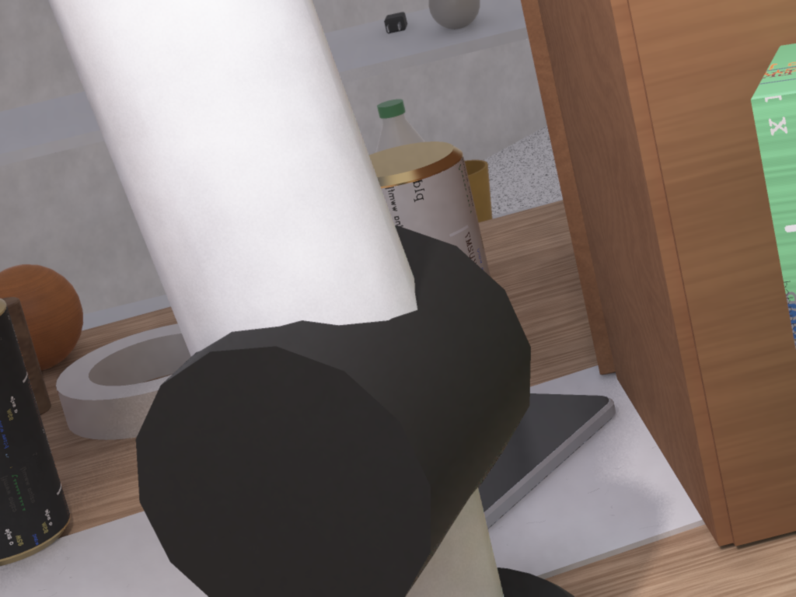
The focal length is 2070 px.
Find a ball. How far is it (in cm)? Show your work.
Location: (46, 309)
Opposite edges: (21, 264), (70, 352)
Size in pixels = √((70 − 21)² + (352 − 264)²) = 101 px
Actual size ≈ 6.1 cm
Distance from the camera = focal length × actual size ÷ size in pixels = 2070 × 6.1 ÷ 101 = 125.0 cm
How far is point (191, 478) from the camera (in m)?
0.688
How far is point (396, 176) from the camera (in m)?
1.056
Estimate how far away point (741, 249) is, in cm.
81.0
